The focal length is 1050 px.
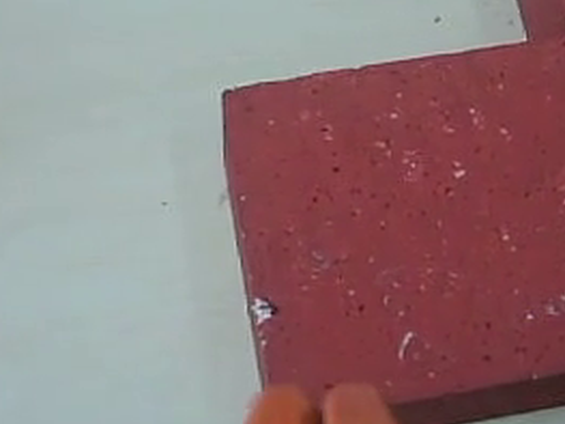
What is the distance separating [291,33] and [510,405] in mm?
176

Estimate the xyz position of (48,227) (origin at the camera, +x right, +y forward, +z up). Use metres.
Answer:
(-0.087, 0.396, -0.006)

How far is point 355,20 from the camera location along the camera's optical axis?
0.44 m

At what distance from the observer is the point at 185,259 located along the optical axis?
39.1cm

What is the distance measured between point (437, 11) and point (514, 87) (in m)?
0.09

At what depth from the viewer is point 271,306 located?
331mm

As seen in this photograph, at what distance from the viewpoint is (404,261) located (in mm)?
338

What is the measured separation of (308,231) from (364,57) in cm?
11.3

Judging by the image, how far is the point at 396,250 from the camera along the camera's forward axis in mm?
340

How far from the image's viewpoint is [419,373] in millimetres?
323

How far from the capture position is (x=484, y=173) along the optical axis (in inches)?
13.86

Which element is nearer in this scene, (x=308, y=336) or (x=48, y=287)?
(x=308, y=336)

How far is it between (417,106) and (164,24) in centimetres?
12.6

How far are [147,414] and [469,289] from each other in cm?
11.9

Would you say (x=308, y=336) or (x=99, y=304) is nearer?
(x=308, y=336)

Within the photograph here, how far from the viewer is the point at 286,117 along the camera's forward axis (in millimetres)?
361

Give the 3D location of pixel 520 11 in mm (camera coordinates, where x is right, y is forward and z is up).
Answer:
(99, 434, 83)

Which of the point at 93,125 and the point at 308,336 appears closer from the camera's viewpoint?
the point at 308,336

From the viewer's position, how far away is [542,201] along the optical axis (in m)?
0.35

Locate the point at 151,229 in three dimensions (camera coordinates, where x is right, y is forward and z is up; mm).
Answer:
(-49, 396, -6)

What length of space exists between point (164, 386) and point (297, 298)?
0.223ft
